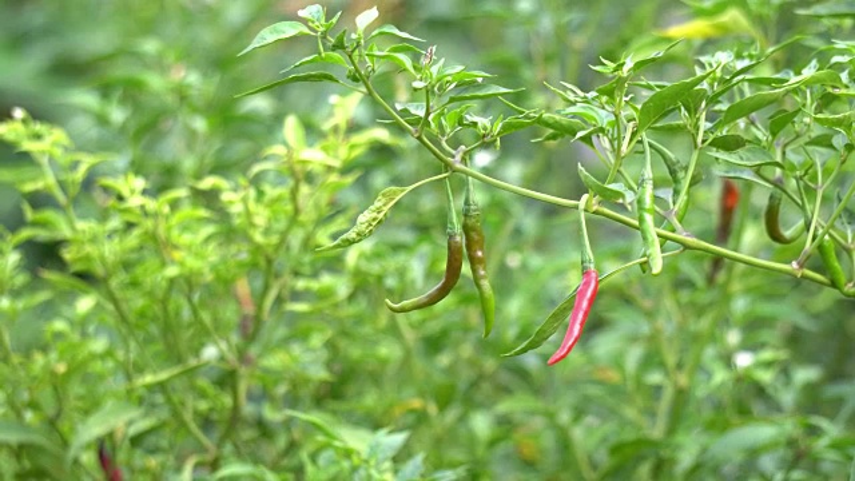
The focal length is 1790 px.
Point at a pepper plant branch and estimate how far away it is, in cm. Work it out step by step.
Pixel: (600, 209)
Edges: (348, 56), (852, 293)
Apparent size = √((852 - 348)² + (293 - 56)²) = 557 px
True size ≈ 26.9 cm
Distance from the camera = focal length · true size / apparent size = 1790 · 26.9 / 557 = 86.4 cm
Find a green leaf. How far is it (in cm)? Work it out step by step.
Pixel: (373, 215)
Edges: (318, 251), (444, 175)
Apparent size = √((444 - 318)² + (251 - 175)²) = 147 px
True size ≈ 7.0 cm
Distance from the camera = focal length · true size / apparent size = 1790 · 7.0 / 147 = 85.2 cm
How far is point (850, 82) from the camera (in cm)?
89.0
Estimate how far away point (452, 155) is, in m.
0.90
